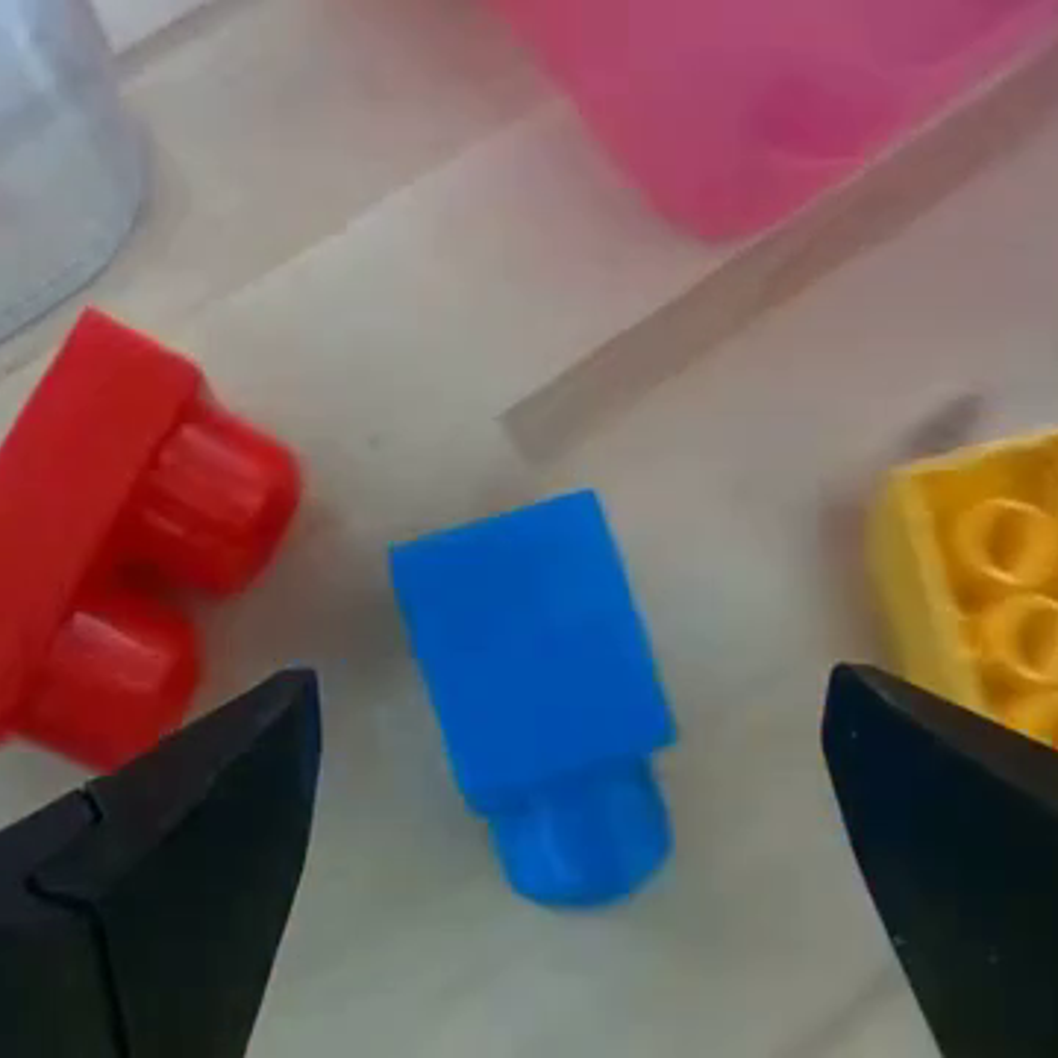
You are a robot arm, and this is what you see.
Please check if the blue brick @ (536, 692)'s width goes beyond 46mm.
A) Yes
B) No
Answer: B
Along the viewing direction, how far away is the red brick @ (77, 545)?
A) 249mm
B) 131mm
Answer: B
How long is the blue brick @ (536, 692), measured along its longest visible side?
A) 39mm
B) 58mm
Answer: B
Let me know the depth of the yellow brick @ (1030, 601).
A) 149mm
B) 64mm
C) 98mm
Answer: A
